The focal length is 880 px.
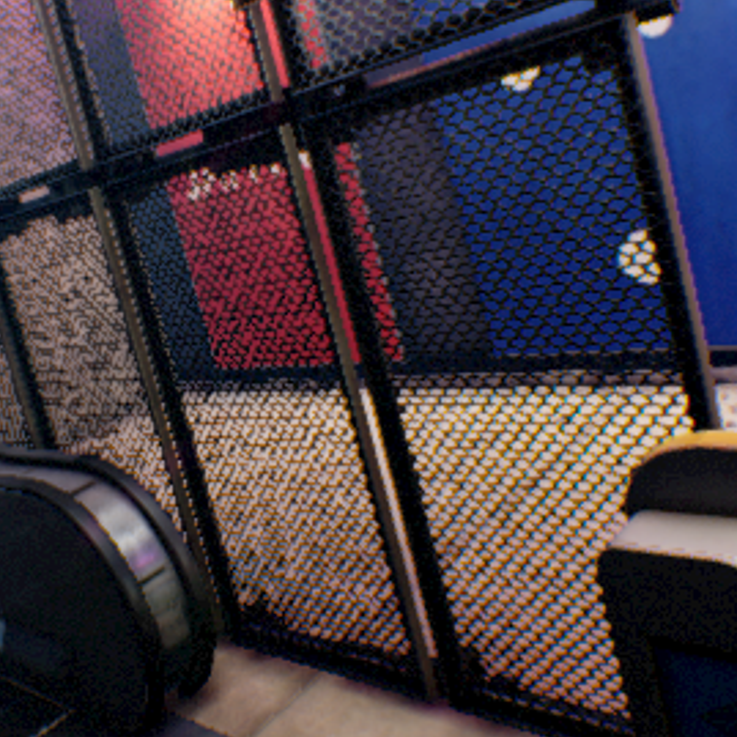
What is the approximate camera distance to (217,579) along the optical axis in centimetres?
441

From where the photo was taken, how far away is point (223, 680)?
4.29 metres

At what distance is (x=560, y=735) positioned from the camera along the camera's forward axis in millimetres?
3435

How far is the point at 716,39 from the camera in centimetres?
600

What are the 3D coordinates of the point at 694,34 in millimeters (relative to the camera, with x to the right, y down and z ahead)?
(2032, -2204, 6049)

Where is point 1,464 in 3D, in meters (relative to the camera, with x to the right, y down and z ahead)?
(-2.04, 0.52, 4.58)

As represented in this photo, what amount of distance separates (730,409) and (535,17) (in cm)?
302

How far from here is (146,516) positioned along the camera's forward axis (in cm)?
391

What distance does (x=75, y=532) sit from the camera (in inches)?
147

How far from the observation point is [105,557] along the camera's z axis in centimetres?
366

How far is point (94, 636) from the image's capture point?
12.9ft

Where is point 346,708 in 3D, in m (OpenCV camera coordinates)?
(-0.14, 1.43, 3.94)

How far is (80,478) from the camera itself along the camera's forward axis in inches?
160
